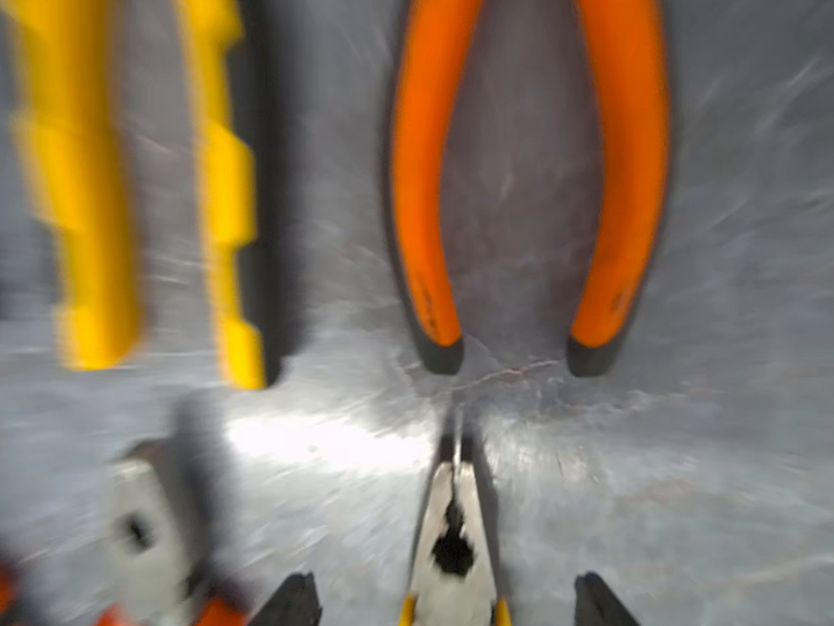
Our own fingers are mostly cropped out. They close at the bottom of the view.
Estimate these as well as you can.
the orange-handled pliers at [432, 49] forward separation from fingertips along the approach axis ... 3.2 centimeters
the orange-handled pliers at [432, 49] offset from gripper (L/R) ... left 0.2 centimeters
the orange-handled pliers at [432, 49] vertical misalignment, end effector frame ... up 9.7 centimeters
